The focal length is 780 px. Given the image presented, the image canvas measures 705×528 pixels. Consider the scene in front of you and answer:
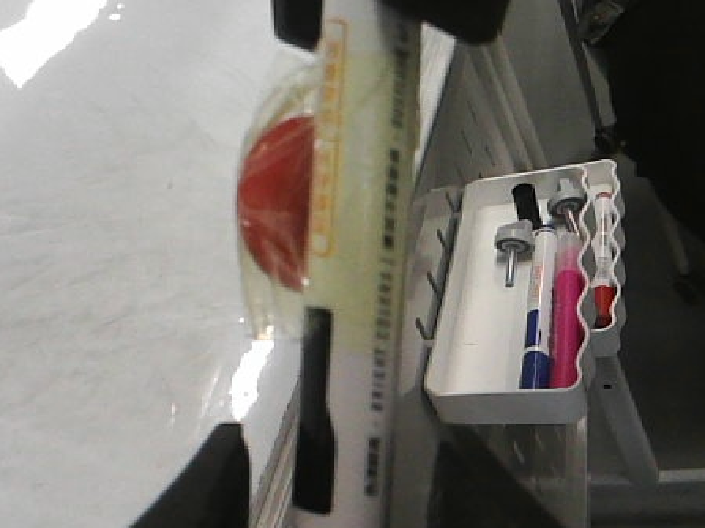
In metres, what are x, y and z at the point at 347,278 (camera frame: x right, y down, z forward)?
(-0.001, 0.002, 0.112)

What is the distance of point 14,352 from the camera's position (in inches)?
8.88

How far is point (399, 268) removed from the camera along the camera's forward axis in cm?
11.5

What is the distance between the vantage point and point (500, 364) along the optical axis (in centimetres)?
45.7

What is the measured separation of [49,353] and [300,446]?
14.1 cm

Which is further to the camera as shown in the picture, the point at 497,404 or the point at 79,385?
the point at 497,404

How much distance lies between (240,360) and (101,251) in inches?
2.34

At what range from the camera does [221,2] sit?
1.236ft

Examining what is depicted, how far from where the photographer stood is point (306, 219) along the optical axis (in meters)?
0.120

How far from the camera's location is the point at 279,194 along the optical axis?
0.401 feet

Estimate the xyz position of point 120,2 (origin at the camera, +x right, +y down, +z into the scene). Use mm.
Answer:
(-103, -116, 345)

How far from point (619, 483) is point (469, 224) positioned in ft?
2.325

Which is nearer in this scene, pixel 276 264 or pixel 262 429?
pixel 276 264

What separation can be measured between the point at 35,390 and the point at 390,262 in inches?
5.85

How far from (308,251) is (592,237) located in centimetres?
43.8

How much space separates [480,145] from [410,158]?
1.792 ft

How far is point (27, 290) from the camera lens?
239 mm

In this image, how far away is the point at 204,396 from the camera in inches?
9.49

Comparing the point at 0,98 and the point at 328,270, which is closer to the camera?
the point at 328,270

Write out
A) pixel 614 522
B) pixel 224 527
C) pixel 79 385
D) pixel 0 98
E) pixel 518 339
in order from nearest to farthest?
pixel 224 527, pixel 79 385, pixel 0 98, pixel 518 339, pixel 614 522

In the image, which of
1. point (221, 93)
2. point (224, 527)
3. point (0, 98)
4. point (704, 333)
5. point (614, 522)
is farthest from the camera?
point (704, 333)

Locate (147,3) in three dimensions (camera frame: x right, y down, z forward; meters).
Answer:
(-0.093, -0.118, 0.352)

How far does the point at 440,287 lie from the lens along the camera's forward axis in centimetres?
49.8
